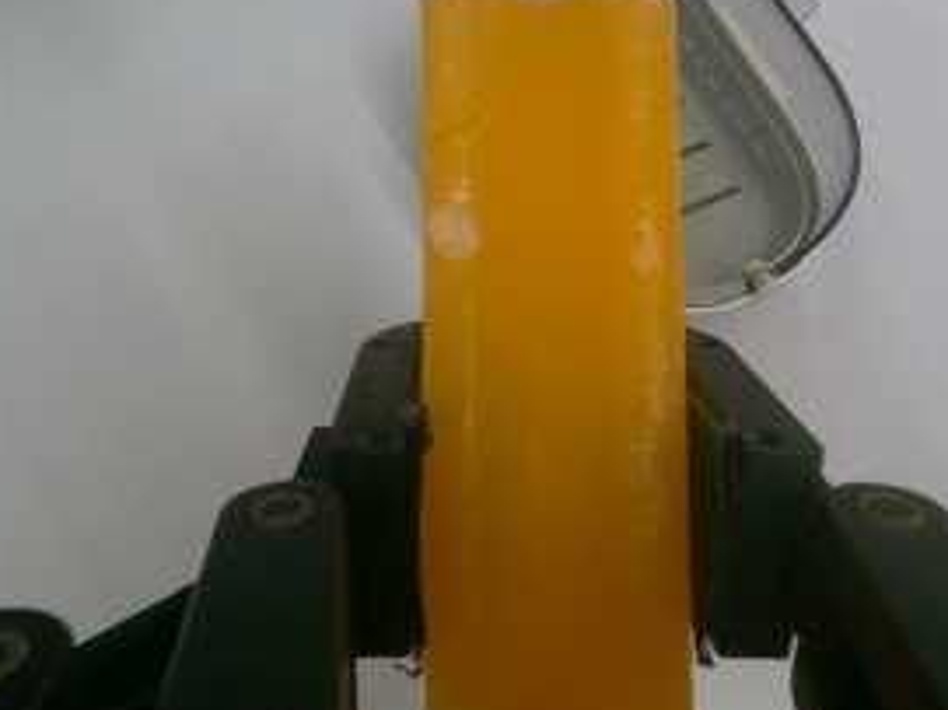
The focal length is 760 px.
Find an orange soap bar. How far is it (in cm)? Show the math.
Location: (554, 582)
Opposite edges: (425, 368), (683, 368)
Span in pixels = 683 - 425 = 258 px
Actual span ≈ 2.9 cm
Depth = focal length · actual span / span in pixels = 760 · 2.9 / 258 = 8.5 cm
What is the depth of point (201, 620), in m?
0.057
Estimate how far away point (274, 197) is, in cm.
24.4
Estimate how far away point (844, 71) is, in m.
0.262
